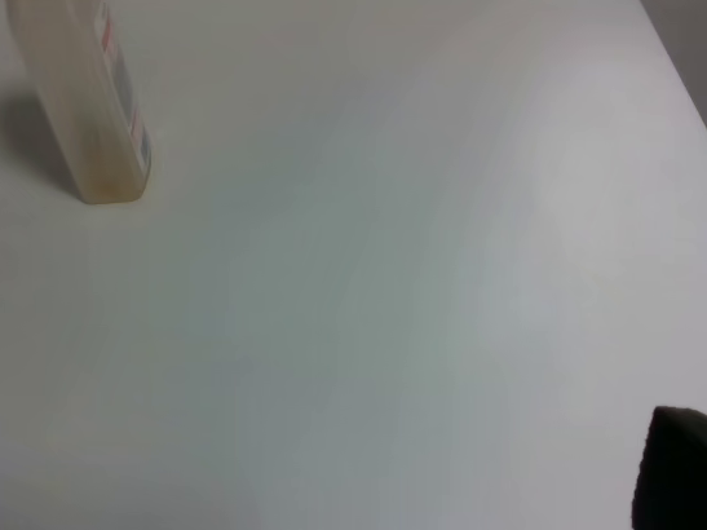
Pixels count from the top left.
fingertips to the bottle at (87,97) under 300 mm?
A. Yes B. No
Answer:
B.
